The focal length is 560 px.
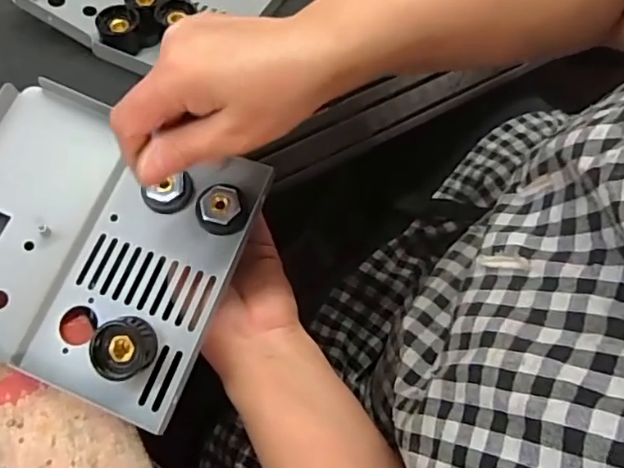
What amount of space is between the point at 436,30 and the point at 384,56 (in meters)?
0.031

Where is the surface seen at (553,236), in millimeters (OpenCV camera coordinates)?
(104, 1, 257)

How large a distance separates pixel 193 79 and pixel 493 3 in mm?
155

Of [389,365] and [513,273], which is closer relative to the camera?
[513,273]

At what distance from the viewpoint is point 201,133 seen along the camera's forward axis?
0.249 metres

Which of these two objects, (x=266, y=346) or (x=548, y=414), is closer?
(x=548, y=414)

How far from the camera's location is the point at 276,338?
1.048 ft

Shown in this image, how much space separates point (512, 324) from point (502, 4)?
160 millimetres

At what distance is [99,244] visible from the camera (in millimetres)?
320

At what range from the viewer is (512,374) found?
21.8cm

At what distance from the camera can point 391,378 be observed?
393 millimetres

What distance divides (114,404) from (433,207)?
0.323 m

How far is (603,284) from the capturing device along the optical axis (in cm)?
22.3

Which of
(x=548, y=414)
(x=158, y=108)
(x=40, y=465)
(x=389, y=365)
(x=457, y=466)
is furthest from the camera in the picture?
(x=389, y=365)

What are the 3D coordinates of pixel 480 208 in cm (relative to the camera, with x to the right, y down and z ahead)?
(13.7, -2.2, 48.1)

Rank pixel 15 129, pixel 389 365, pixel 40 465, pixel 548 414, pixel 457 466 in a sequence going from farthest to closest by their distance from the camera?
pixel 389 365 → pixel 15 129 → pixel 40 465 → pixel 457 466 → pixel 548 414

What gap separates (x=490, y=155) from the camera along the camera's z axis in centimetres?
50.6

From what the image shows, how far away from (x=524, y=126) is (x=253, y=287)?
1.006 feet

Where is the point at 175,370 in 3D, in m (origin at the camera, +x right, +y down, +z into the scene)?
(-0.073, 0.072, 0.297)

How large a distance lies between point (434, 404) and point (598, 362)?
0.221ft

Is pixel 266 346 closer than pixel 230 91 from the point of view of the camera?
No

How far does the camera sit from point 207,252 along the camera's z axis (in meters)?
0.319

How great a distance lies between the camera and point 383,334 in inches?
17.60
